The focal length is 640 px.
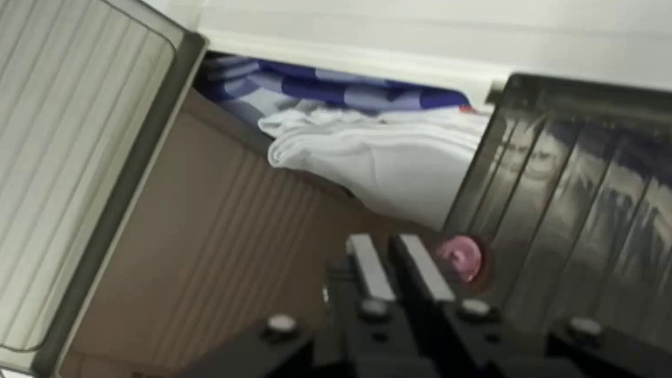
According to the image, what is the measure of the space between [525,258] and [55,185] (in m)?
0.240

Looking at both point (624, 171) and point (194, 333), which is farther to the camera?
point (194, 333)

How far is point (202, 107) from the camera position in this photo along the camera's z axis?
40.1 cm

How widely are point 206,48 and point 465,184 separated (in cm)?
19.0

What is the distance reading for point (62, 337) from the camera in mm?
331

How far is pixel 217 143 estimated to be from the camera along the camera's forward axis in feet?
1.377

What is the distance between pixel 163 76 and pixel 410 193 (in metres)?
0.154

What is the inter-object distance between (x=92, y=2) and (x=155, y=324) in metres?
0.220

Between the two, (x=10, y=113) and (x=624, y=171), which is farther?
(x=10, y=113)

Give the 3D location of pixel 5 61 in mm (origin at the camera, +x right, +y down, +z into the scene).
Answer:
(-160, -62, 298)

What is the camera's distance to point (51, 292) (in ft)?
1.080

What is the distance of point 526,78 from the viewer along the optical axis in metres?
0.205

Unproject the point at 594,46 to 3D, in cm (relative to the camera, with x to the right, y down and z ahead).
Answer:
(7.4, -4.1, 19.8)

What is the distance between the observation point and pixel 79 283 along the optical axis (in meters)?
0.334

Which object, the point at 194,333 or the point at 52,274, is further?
the point at 194,333

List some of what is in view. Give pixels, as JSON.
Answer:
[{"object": "pink handle stud", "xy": [461, 255]}]

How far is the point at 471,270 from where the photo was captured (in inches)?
7.53

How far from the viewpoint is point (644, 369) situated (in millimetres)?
115
